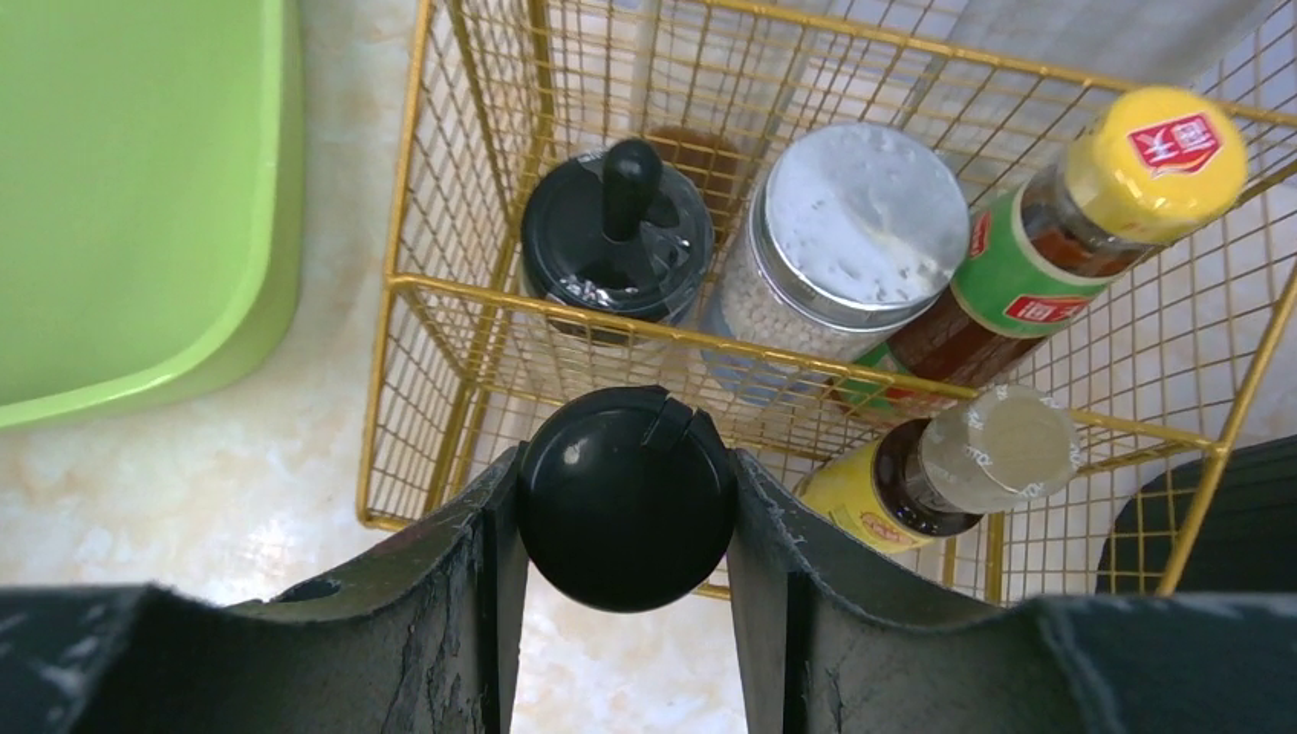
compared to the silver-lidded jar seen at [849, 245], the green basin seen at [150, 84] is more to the left in this shot.
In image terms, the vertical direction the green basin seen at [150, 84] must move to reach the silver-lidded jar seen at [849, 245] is down.
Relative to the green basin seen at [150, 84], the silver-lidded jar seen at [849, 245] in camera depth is closer.
